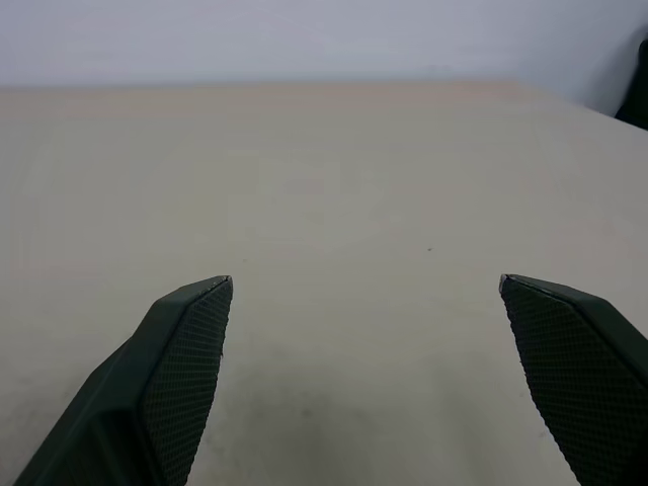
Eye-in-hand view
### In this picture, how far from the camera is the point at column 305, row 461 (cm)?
It's roughly 13.6 cm from the lens.

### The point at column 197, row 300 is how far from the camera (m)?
Somewhere near 0.081 m.

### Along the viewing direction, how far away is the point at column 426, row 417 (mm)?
Its depth is about 143 mm.

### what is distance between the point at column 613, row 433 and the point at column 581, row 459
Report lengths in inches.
That's roughly 0.4 in.

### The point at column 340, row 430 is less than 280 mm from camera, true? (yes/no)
yes

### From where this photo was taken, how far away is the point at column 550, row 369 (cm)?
8.3 cm.

